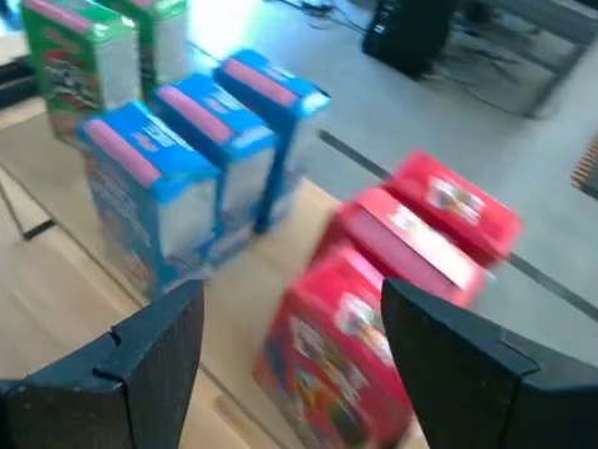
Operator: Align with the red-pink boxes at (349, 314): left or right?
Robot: right
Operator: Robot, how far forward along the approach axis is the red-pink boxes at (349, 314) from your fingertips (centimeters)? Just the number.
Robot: 4.7
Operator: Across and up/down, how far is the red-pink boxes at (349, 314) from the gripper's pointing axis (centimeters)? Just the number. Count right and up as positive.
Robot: [2.6, -3.7]
